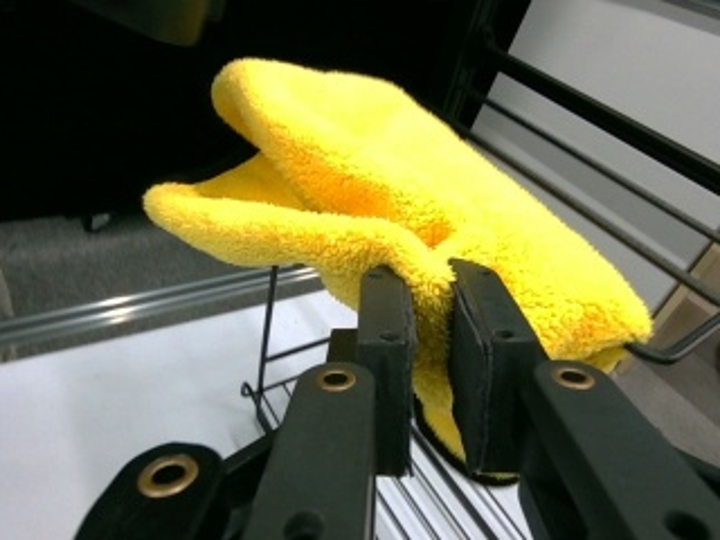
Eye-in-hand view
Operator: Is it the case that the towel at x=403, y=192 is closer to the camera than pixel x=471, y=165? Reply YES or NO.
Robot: YES
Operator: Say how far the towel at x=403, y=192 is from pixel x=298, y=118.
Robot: 48 mm
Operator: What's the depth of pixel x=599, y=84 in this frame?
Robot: 1257 mm
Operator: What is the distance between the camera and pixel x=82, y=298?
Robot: 1273 mm
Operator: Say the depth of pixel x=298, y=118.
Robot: 158 mm
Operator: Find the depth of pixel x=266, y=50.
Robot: 1217 mm
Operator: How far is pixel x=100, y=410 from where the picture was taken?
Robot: 369 mm
